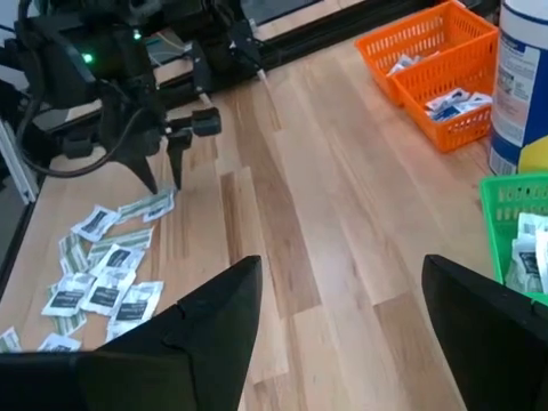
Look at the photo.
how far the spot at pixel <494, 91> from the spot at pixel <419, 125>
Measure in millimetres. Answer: 133
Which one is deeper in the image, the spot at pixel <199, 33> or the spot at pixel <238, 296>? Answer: spot at pixel <199, 33>
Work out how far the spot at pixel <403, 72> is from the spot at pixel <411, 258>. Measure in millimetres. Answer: 228
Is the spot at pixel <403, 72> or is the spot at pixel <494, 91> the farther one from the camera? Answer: spot at pixel <403, 72>
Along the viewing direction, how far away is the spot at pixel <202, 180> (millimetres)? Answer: 527
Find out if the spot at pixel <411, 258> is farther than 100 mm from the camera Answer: Yes
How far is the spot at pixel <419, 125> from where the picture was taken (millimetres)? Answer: 431
